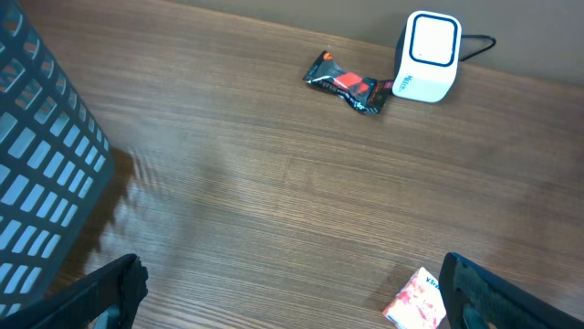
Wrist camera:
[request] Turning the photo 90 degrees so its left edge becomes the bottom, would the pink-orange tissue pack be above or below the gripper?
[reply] above
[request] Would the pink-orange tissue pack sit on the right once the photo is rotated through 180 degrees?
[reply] no
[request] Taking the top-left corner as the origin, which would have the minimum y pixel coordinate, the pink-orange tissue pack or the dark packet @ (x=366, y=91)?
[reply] the dark packet
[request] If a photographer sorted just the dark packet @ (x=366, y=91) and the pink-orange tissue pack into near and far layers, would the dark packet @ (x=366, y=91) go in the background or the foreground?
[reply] the background
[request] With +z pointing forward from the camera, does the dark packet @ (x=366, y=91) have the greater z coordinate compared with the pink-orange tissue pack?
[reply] yes
